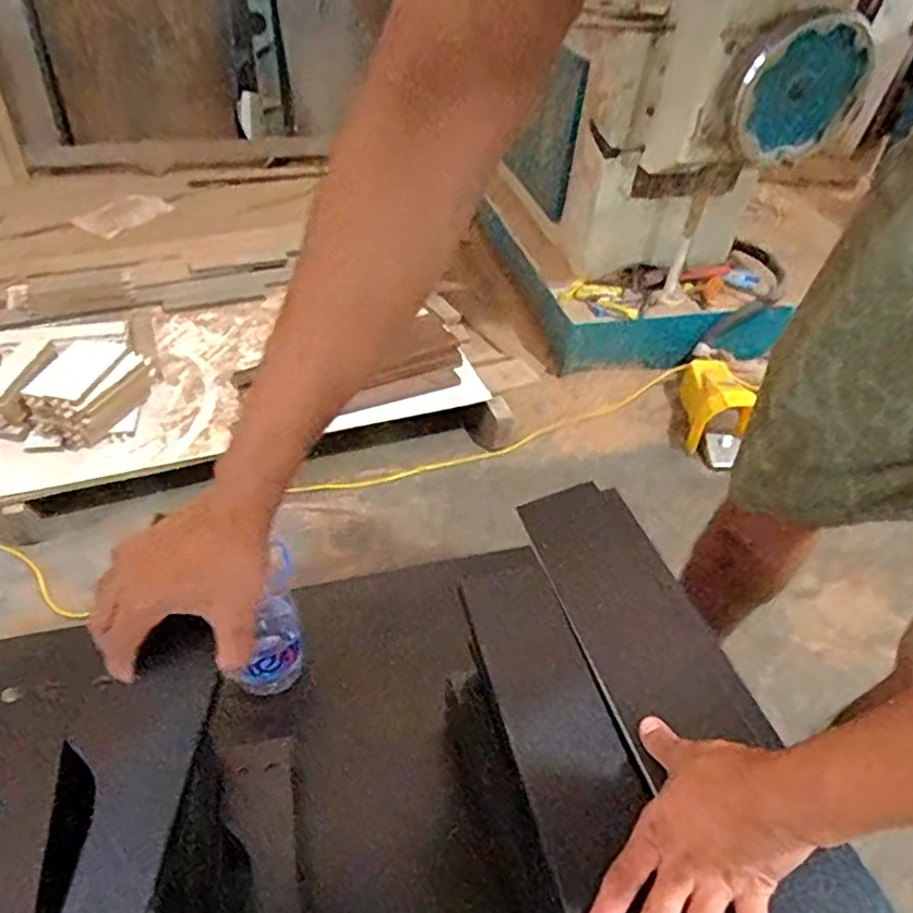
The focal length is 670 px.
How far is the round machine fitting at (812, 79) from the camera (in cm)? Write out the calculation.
Opposite edges: (851, 11), (749, 163)
Actual span ≈ 33.8 cm
Span in pixels = sqrt((851 - 749)^2 + (163 - 11)^2) = 183 px
Distance from the camera = focal length * actual span / span in pixels = 670 * 33.8 / 183 = 123.7 cm
